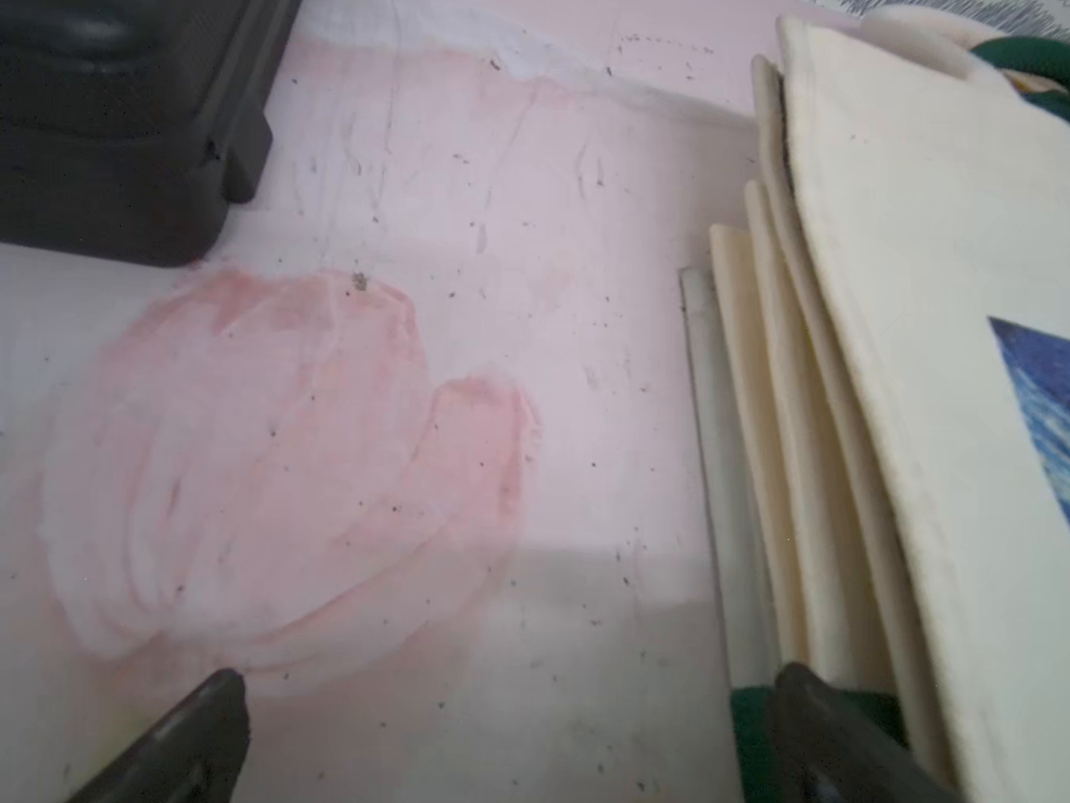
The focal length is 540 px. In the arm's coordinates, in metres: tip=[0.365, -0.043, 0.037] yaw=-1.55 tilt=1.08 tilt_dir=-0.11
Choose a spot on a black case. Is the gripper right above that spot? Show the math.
Black case: at (9, 85)
Spot straight below the gripper: (488, 711)
Offset right in the image ~ -0.100 m
Offset up in the image ~ 0.086 m
Image right, in the arm's axes = (cos(yaw), sin(yaw)) = (cos(-1.55), sin(-1.55)) = (0.021, -1.000)
Image up, in the arm's axes = (-sin(yaw), cos(yaw)) = (1.000, 0.021)
Move = offset right * image right + offset up * image up = -0.100 * (0.021, -1.000) + 0.086 * (1.000, 0.021) = (0.084, 0.102) m
New position = tip + move = (0.365, -0.043) + (0.084, 0.102) = (0.449, 0.059) m
Distance to move = sqrt(0.084**2 + 0.102**2) = 0.132 m
Lined up (within 0.02 m)? 0.132 >= 0.02, so no
